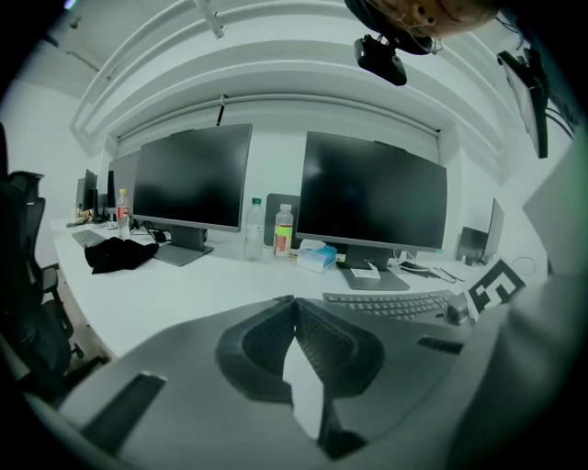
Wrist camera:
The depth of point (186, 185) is 13.9in.
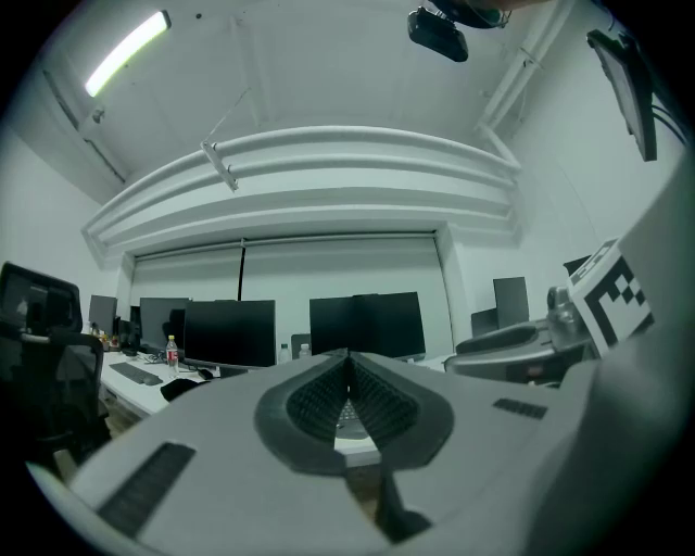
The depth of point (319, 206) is 47.7in.
